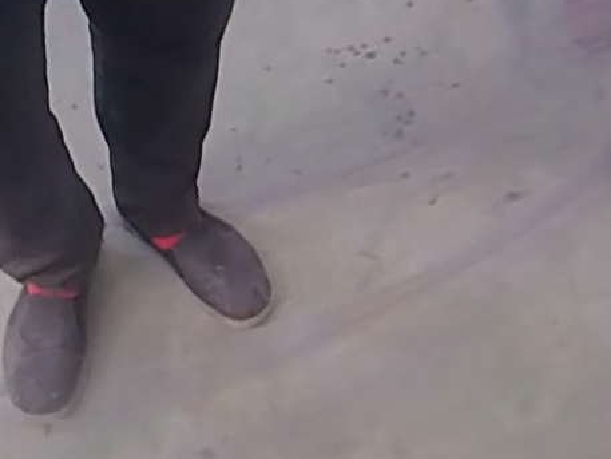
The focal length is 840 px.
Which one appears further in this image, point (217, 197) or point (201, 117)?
point (217, 197)

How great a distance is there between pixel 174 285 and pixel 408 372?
0.318 metres

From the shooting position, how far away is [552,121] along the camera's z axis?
1.248 meters

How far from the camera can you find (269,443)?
1054mm

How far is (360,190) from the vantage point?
118.1 centimetres

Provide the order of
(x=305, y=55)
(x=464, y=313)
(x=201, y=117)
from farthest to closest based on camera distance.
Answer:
(x=305, y=55) → (x=464, y=313) → (x=201, y=117)

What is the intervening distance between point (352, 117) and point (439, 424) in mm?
441

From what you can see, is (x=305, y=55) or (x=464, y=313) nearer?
(x=464, y=313)

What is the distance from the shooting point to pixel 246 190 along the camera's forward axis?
3.880 feet

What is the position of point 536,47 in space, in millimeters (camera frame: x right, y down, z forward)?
(353, -283, 1291)

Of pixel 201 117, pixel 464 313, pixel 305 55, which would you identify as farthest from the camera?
pixel 305 55

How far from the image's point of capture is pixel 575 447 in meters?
1.064

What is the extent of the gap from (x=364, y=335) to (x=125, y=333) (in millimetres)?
307

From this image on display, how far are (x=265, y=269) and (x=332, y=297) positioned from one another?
0.094 m

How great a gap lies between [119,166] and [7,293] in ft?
0.845

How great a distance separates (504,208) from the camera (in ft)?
3.902

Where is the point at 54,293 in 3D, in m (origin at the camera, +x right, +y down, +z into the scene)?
(-0.303, 0.073, 1.008)

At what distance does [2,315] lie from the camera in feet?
3.588

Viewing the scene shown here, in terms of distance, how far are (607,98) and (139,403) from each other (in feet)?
2.637

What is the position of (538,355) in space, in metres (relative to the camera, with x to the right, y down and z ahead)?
(0.288, 0.151, 1.100)

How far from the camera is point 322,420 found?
3.495 ft

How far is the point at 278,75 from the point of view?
124.3 cm
